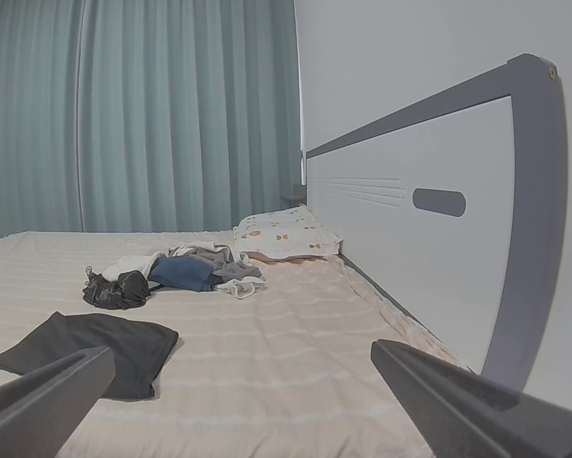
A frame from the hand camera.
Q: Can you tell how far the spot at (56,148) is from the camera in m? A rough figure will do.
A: 1.7 metres.
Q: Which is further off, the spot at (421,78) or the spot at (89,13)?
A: The spot at (89,13).
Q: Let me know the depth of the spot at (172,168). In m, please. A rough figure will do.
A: 1.9 metres.
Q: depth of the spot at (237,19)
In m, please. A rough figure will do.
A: 1.7 metres.
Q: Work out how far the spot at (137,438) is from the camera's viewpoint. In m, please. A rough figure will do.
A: 0.3 metres.
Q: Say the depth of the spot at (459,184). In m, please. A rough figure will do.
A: 0.4 metres.
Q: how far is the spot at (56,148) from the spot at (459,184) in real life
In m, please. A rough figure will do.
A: 2.5 metres.
